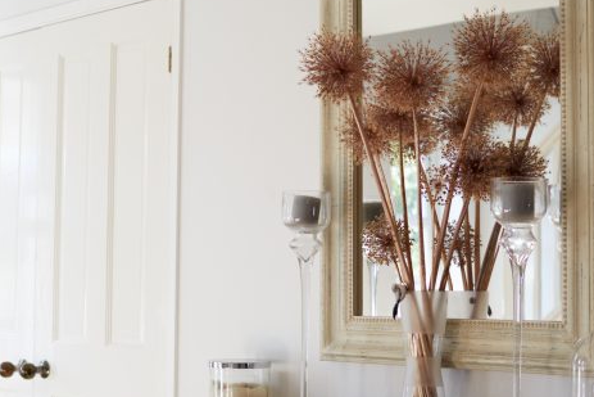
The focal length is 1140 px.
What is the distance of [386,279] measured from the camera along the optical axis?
2.78m

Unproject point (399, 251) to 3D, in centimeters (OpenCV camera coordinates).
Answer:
(24, 13, 270)

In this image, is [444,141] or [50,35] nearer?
[444,141]

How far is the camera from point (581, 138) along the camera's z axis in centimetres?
240

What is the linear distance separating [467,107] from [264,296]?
82 cm

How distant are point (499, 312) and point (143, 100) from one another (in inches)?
57.6

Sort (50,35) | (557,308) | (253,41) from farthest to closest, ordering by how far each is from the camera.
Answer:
(50,35) → (253,41) → (557,308)

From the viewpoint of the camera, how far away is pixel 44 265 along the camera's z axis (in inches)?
150

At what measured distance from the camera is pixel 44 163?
12.6 ft

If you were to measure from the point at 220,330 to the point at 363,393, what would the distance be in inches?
21.9

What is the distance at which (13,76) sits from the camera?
401 cm

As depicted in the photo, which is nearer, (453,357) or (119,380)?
(453,357)

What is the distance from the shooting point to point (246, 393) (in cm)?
286

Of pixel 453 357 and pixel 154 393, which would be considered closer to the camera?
pixel 453 357

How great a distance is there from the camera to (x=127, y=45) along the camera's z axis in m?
3.59

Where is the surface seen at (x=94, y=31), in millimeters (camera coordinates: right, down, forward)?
(-655, -538, 3702)

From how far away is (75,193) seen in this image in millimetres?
3725

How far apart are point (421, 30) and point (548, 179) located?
512mm

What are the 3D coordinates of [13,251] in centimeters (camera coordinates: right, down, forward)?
(-98, 18, 394)

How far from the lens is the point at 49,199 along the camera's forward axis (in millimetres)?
3815

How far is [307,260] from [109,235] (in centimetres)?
95

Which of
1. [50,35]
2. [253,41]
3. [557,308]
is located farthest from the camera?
[50,35]

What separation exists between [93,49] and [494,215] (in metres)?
1.75
